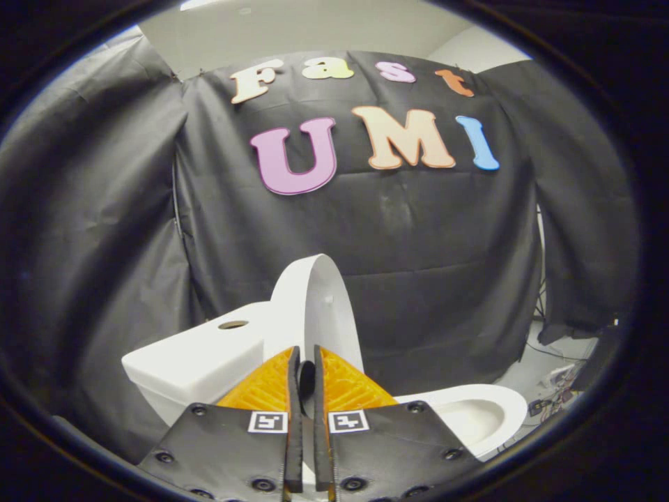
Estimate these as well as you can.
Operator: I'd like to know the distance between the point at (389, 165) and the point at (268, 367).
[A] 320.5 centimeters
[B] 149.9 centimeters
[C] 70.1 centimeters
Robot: [C] 70.1 centimeters
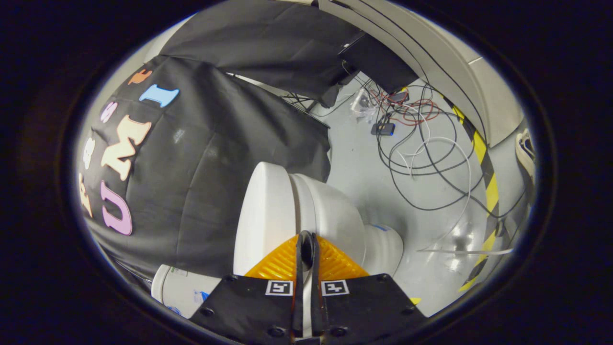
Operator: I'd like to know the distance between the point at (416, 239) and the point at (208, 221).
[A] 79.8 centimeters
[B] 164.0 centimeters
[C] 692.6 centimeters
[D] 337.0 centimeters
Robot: [A] 79.8 centimeters
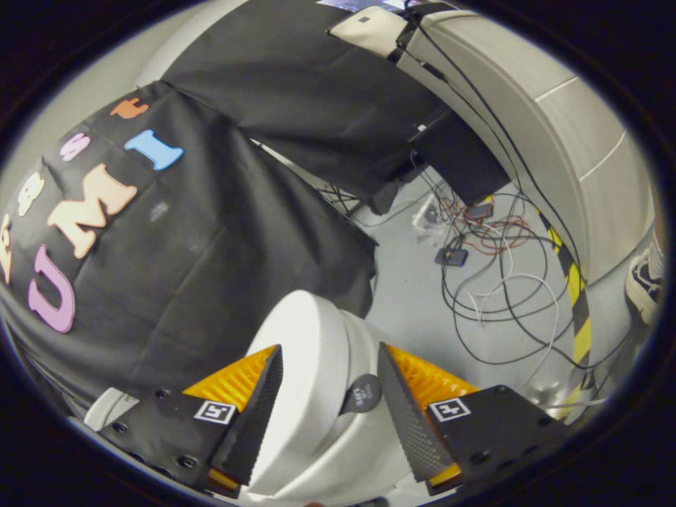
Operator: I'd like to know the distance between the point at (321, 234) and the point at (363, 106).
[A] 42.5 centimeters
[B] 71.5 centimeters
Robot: [B] 71.5 centimeters
